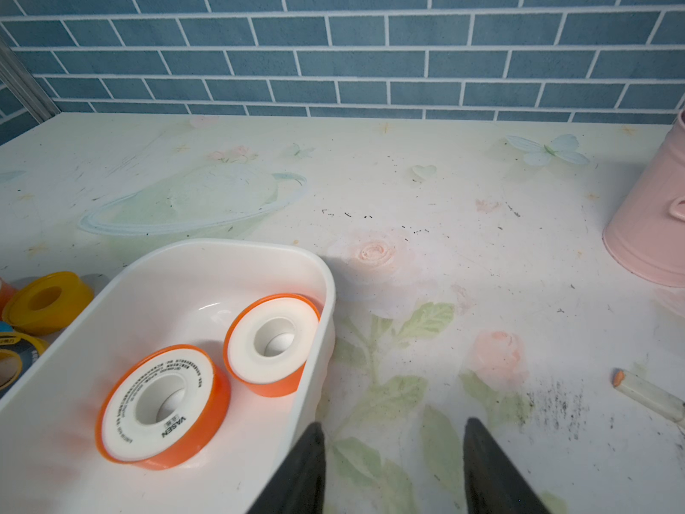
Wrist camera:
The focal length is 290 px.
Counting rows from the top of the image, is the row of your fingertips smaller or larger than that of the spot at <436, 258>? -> Larger
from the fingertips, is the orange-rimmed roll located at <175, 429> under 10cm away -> No
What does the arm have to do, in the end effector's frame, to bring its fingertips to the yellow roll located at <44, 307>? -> Left 32.7cm, down 6.7cm, forward 16.4cm
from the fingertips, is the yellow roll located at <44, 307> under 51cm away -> Yes
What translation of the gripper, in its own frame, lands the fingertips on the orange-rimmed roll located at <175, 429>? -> Left 13.3cm, down 7.7cm, forward 5.5cm
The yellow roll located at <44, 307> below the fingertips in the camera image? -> No
